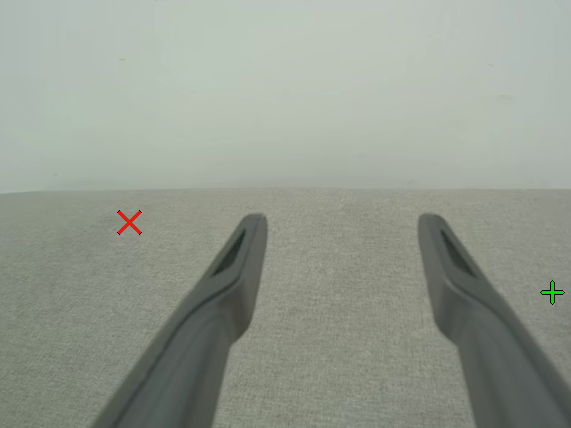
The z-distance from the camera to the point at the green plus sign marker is 290 mm.
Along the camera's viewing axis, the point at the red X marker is 497 mm out.
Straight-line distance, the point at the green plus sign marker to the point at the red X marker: 465 mm.
